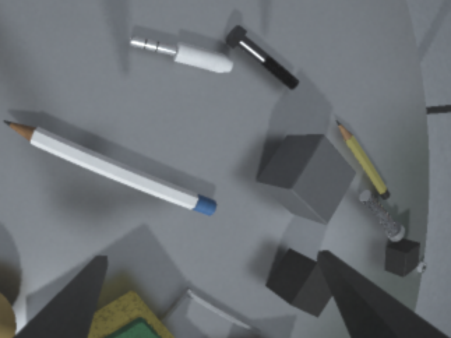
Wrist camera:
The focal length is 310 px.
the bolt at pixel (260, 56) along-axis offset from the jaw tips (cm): 11.1
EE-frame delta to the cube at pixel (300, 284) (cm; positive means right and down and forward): (6.8, 6.8, 6.2)
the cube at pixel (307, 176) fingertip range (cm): 9.3
